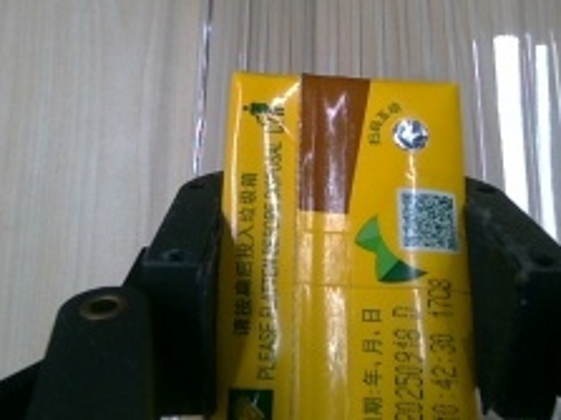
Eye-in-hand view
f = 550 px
[request] How far does the spot at pixel (363, 416) sit from the spot at pixel (298, 295)? [m] Leave out the unit.
[reply] 0.017
[request] I'd like the distance from the camera to the spot at pixel (298, 295). [m] Leave out the unit.
[reply] 0.073
[request] Let me know the depth of the spot at pixel (270, 182). [m] Leave out the unit.
[reply] 0.076
[request] When you look at this picture and think about how far things are from the camera, which would you say is nearer, the spot at pixel (363, 416) or the spot at pixel (69, 137)?
[reply] spot at pixel (363, 416)
[request] i need the depth for the spot at pixel (529, 144)
[m] Leave out the unit.
[reply] 0.226
[request] The spot at pixel (96, 167) is how far from the camera? [m] Leave out the unit.
[reply] 0.232
[request] What's the distance from my viewpoint to the spot at pixel (479, 282)? [m] Leave out the unit.
[reply] 0.071
[request] I'd like to know the distance between the spot at pixel (69, 137) and the spot at pixel (529, 144). [m] Leave out the unit.
[reply] 0.195
